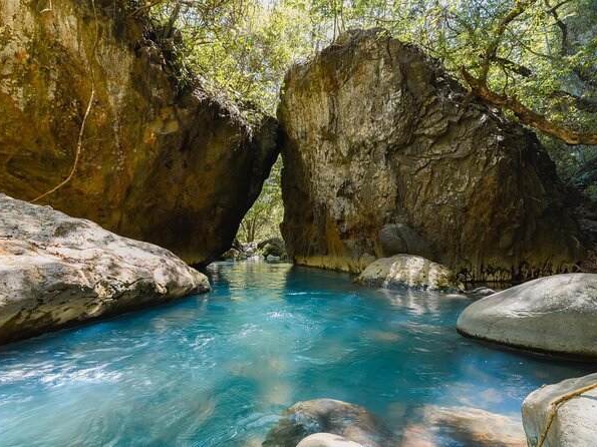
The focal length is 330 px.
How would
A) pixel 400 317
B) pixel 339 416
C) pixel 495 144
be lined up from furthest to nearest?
pixel 495 144, pixel 400 317, pixel 339 416

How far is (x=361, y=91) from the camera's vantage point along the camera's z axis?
11160mm

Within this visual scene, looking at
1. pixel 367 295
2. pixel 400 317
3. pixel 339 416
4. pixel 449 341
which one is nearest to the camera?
pixel 339 416

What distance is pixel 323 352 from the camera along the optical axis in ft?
12.2

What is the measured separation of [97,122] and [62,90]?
963mm

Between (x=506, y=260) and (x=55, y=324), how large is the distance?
1037 cm

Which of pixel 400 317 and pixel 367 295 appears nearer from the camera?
pixel 400 317

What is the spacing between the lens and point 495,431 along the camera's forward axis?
7.04 ft

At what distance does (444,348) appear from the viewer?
383cm

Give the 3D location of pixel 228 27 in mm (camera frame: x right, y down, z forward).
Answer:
(-1716, -4780, 8116)

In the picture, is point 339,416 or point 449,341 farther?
point 449,341

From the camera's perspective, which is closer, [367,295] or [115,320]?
[115,320]

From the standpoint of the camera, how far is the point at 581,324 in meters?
3.36

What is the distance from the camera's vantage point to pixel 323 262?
14.4 meters

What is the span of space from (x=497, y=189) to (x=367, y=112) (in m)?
4.57

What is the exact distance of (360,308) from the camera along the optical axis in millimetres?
6002

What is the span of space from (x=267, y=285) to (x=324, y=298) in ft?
8.24

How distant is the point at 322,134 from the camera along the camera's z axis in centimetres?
1249

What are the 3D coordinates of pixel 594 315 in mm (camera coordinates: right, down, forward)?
(2929, 910, 3352)

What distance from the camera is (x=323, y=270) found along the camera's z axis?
13838 millimetres

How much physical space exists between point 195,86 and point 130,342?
835 cm

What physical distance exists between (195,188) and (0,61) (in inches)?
215

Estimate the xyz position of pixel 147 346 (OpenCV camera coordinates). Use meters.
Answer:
(-1.70, 1.39, 3.74)
